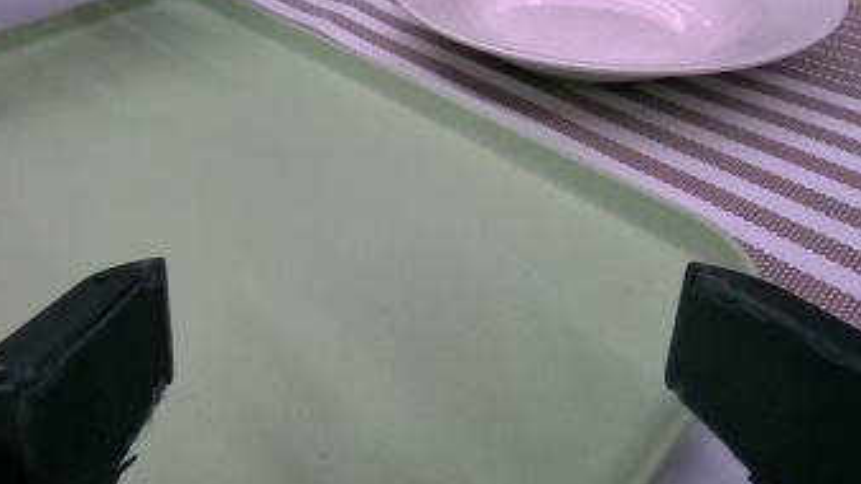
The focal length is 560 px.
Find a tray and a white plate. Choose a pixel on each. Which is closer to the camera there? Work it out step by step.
Tray: at (426, 276), depth ≈ 18.3 cm
White plate: at (594, 6), depth ≈ 31.1 cm
Comparison: 18.3 < 31.1
Closer to the camera: tray
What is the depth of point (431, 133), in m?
0.238
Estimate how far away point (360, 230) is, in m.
0.200
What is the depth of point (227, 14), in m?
0.335
